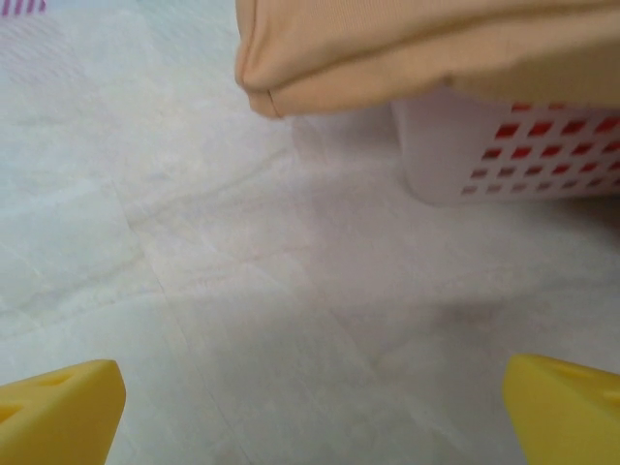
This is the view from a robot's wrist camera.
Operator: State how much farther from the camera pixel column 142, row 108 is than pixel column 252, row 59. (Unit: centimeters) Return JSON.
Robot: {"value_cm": 14}
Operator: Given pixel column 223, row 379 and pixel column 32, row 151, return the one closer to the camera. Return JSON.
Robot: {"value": "pixel column 223, row 379"}
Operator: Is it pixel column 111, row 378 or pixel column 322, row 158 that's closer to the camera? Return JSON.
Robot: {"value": "pixel column 111, row 378"}
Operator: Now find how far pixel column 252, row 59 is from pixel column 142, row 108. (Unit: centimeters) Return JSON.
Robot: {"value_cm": 17}
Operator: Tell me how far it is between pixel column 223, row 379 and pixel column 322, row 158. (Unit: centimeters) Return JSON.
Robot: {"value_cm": 13}
